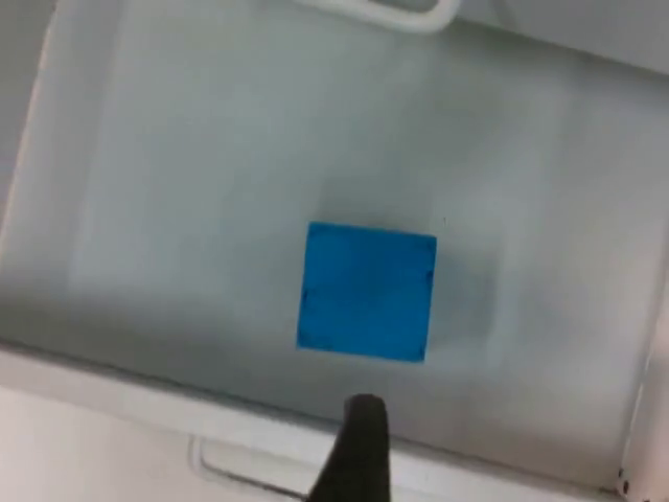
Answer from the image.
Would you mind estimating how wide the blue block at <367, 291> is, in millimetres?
51 millimetres
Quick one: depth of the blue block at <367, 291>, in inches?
9.9 inches
